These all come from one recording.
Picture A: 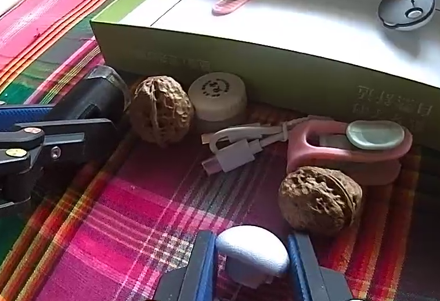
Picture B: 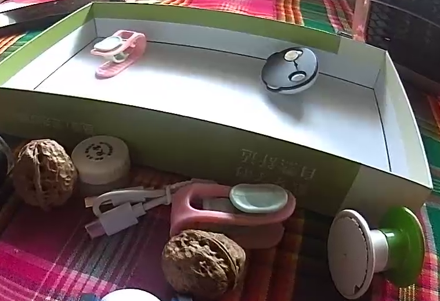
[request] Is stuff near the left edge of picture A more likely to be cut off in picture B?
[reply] yes
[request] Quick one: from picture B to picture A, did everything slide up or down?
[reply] up
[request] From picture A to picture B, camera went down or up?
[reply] up
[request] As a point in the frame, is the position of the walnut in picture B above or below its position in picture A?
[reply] below
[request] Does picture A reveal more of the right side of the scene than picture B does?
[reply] no
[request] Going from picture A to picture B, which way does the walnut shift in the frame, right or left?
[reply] left
